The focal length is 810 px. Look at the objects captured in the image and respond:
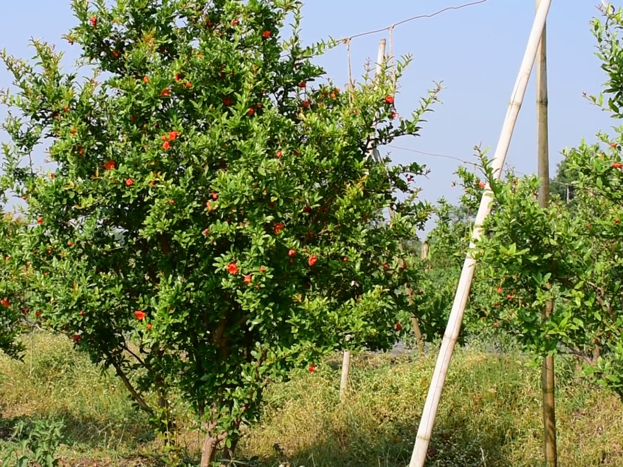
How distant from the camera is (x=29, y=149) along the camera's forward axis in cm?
497

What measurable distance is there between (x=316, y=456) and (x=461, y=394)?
158 cm

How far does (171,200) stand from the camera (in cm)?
421

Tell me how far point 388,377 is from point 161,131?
12.1 ft

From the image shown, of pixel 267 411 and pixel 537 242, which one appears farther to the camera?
pixel 267 411

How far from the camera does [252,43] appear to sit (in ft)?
15.7

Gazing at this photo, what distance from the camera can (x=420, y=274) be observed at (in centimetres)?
497

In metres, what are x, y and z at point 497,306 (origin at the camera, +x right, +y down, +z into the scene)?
(1.21, 0.48, 5.34)

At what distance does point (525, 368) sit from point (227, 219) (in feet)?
12.7

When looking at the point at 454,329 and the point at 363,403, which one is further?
the point at 363,403

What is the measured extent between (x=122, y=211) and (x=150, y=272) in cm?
43

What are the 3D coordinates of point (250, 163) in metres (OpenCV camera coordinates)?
(-0.31, -0.36, 4.15)

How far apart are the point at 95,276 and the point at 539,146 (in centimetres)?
269

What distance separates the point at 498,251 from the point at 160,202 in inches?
68.5

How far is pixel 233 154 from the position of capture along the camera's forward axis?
4.42m

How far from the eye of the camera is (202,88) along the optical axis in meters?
4.68

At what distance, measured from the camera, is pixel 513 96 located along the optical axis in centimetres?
401

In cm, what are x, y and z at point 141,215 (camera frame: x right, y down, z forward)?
(-99, -11, 470)

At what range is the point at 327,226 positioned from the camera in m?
4.50

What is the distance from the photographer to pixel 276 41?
492 cm

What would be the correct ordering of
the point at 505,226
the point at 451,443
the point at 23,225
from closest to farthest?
the point at 505,226
the point at 23,225
the point at 451,443

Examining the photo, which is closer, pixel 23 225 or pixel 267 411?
pixel 23 225

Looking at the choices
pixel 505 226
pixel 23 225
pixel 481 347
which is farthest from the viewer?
pixel 481 347
